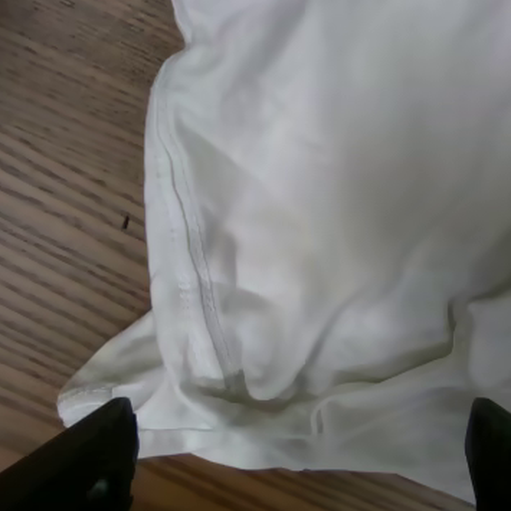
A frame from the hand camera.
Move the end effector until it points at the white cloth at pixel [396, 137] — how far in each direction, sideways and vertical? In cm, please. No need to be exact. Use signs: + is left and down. [-3, -4]
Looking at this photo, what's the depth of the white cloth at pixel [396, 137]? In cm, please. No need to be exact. 14
